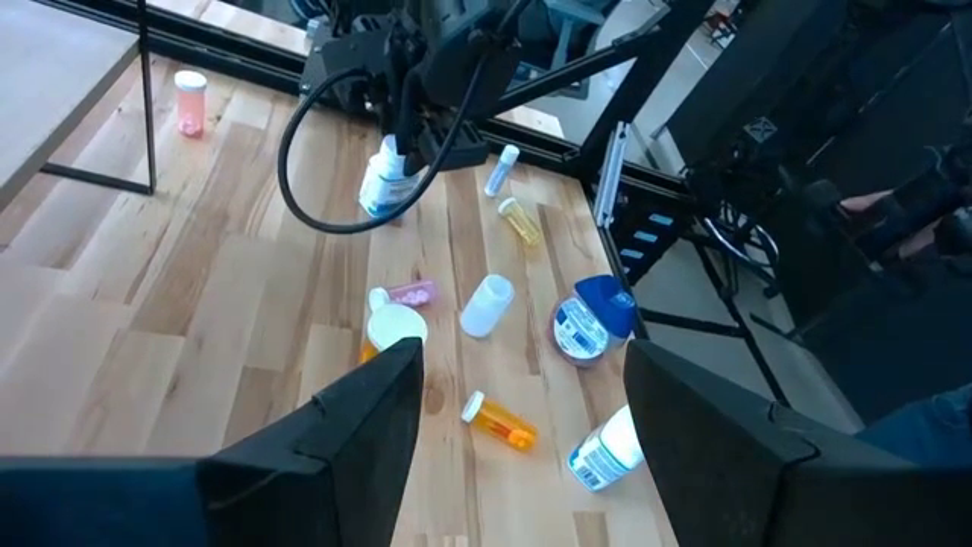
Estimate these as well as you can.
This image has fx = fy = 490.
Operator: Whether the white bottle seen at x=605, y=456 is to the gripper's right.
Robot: Yes.
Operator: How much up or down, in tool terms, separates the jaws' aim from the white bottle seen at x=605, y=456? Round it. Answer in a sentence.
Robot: To bring the jaws onto the white bottle seen at x=605, y=456 vertically in the wrist view, the gripper should travel 0.21 m down.
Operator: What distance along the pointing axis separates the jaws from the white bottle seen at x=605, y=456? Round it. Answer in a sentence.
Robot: Looking down the gripper's axis, the fingertips are behind the white bottle seen at x=605, y=456 by 0.23 m.
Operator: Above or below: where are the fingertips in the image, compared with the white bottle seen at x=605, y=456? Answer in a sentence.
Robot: In the image, the fingertips are above the white bottle seen at x=605, y=456.
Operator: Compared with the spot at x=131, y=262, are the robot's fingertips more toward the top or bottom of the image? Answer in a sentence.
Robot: The robot's fingertips are nearer the bottom of the image than the spot at x=131, y=262.
